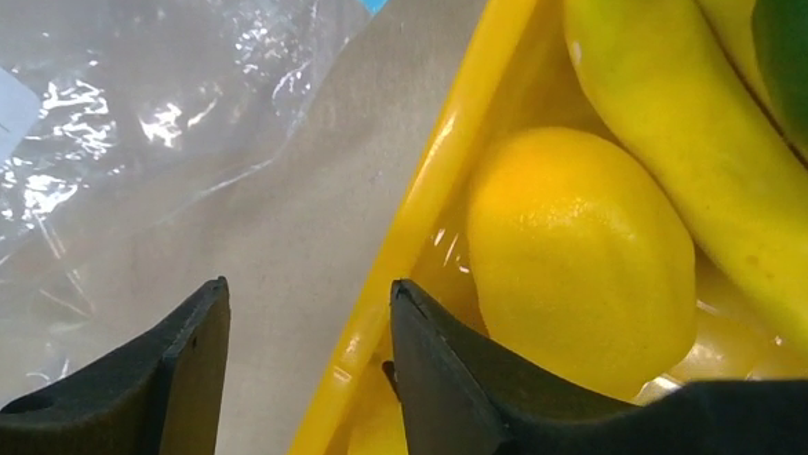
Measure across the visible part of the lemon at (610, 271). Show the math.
Real span ≈ 6.8 cm
Endpoints: (469, 201), (696, 314)
Span in pixels = √((696 − 469)² + (314 − 201)²) = 254 px
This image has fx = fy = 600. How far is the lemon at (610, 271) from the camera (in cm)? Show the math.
Depth = focal length × real span ÷ span in pixels = 600 × 6.8 ÷ 254 = 16.1 cm
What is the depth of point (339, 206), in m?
0.251
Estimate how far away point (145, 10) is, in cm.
27.0
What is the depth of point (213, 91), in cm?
26.5
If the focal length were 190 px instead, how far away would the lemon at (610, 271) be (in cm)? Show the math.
Depth = focal length × real span ÷ span in pixels = 190 × 6.8 ÷ 254 = 5.1 cm
